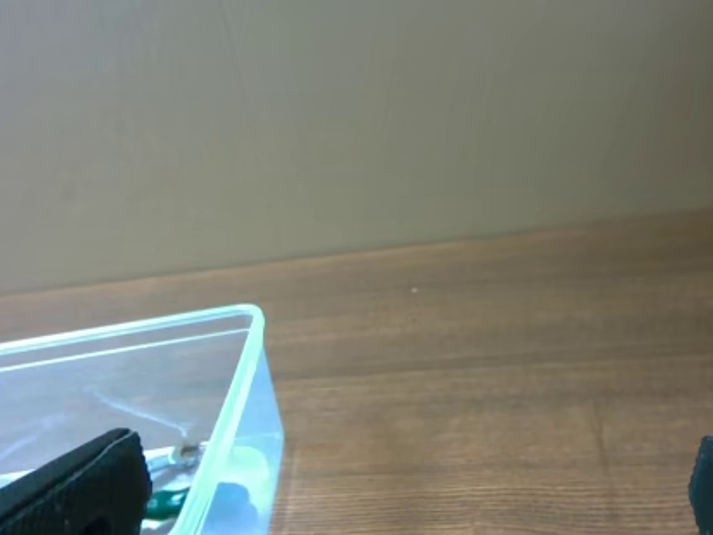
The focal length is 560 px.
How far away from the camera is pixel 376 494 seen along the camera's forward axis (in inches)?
13.08

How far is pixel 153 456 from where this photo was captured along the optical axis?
0.41m

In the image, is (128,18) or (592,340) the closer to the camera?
(592,340)

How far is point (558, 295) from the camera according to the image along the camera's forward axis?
48.0cm

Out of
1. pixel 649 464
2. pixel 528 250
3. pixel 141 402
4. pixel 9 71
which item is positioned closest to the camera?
pixel 649 464

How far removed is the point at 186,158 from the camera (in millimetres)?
636

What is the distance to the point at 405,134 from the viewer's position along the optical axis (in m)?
0.58

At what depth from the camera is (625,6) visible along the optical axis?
488mm

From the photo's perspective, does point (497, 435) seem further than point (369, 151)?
No

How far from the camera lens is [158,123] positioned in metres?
0.62

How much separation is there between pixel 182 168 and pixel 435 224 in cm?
28.6

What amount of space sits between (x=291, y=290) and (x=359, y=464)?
0.27m

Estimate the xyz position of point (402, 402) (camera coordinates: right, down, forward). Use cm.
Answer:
(3.4, 9.6, 40.0)

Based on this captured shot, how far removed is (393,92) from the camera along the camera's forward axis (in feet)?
1.85

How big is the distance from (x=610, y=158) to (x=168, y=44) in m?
0.46

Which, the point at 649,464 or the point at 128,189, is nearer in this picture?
the point at 649,464

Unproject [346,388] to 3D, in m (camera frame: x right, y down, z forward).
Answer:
(-0.006, 0.091, 0.429)

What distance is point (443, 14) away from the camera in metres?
0.52

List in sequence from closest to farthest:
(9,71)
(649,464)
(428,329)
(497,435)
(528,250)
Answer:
(649,464), (497,435), (428,329), (528,250), (9,71)

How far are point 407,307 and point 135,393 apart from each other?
0.769 feet

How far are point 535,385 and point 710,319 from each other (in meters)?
0.15

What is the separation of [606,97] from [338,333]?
1.142ft

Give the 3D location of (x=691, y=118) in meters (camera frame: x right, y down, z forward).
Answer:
(0.337, -0.150, 0.525)
